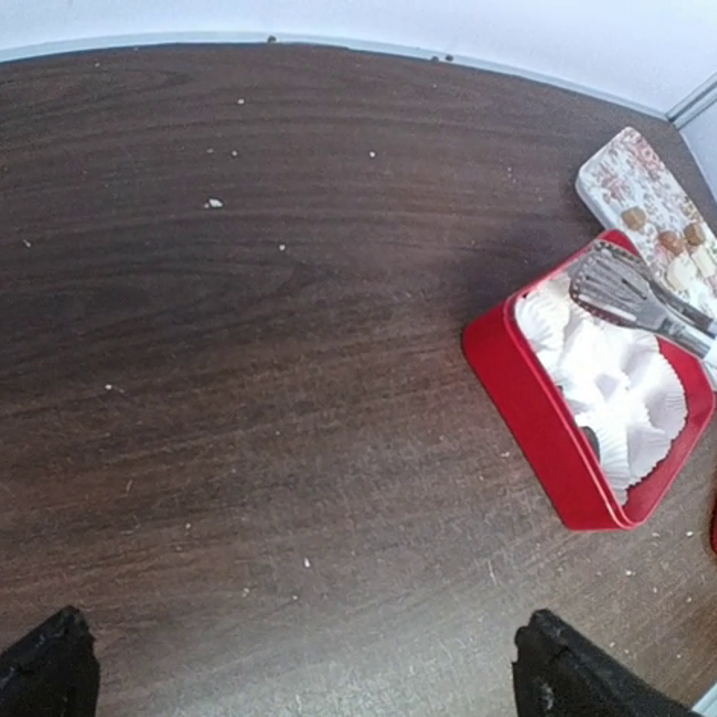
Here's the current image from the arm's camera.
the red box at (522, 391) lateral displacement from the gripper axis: 14.1cm to the right.
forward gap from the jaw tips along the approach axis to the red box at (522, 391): 22.1cm.
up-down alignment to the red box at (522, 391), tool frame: 4.9cm down.
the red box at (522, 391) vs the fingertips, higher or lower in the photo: Higher.
